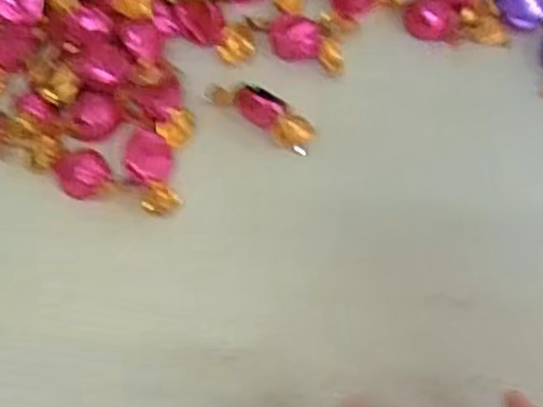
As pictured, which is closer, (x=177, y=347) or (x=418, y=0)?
(x=177, y=347)

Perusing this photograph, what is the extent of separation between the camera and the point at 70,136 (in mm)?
451

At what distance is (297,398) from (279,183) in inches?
4.86

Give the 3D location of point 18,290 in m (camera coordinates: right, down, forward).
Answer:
(-0.135, 0.046, 0.401)

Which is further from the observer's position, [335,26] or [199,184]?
[335,26]

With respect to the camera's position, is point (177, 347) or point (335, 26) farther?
point (335, 26)

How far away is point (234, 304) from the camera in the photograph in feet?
1.346

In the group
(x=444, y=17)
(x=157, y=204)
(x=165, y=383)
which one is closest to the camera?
(x=165, y=383)

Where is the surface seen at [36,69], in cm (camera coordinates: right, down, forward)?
(-14.9, -8.5, 47.6)

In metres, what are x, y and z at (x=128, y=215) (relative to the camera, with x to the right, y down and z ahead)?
(-0.081, 0.007, 0.426)

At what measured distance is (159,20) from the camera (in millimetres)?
482

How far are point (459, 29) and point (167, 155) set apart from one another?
0.203 meters

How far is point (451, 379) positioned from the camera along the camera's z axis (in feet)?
1.262

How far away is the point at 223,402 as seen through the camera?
385mm

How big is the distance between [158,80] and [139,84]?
12 mm

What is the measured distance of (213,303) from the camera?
1.343ft

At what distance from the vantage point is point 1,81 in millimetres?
480

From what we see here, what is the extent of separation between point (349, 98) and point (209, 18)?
0.342 ft

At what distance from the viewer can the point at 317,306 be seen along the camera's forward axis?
1.353ft

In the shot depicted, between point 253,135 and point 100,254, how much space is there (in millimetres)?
114

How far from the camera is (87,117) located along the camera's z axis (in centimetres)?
45.2

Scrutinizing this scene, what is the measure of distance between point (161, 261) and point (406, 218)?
0.464 ft

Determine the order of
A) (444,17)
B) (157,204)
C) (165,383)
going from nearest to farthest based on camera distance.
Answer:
(165,383) < (157,204) < (444,17)
